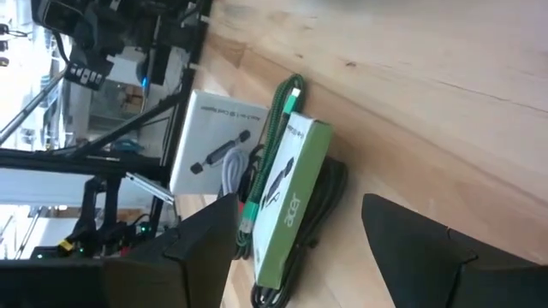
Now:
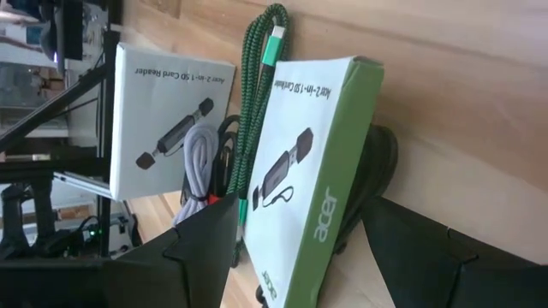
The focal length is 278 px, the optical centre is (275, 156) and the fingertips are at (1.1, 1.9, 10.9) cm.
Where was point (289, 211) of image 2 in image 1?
[275, 208]
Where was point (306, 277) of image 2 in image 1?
[277, 249]
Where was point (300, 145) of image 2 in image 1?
[287, 167]
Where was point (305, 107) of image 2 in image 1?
[294, 144]
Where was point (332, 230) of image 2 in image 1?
[296, 220]
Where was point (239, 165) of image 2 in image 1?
[258, 179]
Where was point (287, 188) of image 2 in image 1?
[277, 193]
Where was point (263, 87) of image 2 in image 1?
[281, 127]
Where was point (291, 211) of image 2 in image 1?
[275, 208]
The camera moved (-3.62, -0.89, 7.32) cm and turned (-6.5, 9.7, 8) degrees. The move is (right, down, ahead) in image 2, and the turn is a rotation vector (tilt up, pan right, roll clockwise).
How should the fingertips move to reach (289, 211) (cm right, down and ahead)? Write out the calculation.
In image 1: (275, 208)
Lens distortion: small
Without the rotation = (275, 208) rotated by (6.5, -9.7, -8) degrees = (233, 179)
Shift in x = 233 - 289 = -56 px
Pixels from centre = 233 - 275 = -42 px
Depth = (focal length * move right - pixels from centre * move ahead) / shift = (278 * (-3.62) - (-42) * 7.32) / (-56) = (-1006.36 - (-307.44)) / (-56) = -698.92 / (-56) = 12.5 cm
Right of the camera = (x - centre x) * depth / focal length = (289 - 275) * 12.5 / 278 = 0.6 cm
Down from the camera = (y - centre y) * depth / focal length = (211 - 156) * 12.5 / 278 = 2.5 cm
From the fingertips = (right, down, depth) - fingertips = (0.6, 2.5, 12.5) - (1.1, 1.9, 10.9) = (-0.5, 0.6, 1.6) cm
Would the fingertips close on that exact spot? maybe
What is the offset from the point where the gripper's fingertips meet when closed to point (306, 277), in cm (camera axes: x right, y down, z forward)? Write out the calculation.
In image 1: (277, 249)
Lens distortion: small
Without the rotation = (277, 249) rotated by (6.5, -9.7, -8) degrees = (241, 218)
Shift in x = 241 - 306 = -65 px
Pixels from centre = 241 - 275 = -34 px
Depth = (focal length * move right - pixels from centre * move ahead) / shift = (278 * (-3.62) - (-34) * 7.32) / (-65) = (-1006.36 - (-248.88)) / (-65) = -757.48 / (-65) = 11.7 cm
Right of the camera = (x - centre x) * depth / focal length = (306 - 275) * 11.7 / 278 = 1.3 cm
Down from the camera = (y - centre y) * depth / focal length = (277 - 156) * 11.7 / 278 = 5.1 cm
From the fingertips = (right, down, depth) - fingertips = (1.3, 5.1, 11.7) - (1.1, 1.9, 10.9) = (0.2, 3.2, 0.8) cm
Would the fingertips close on that exact spot? no
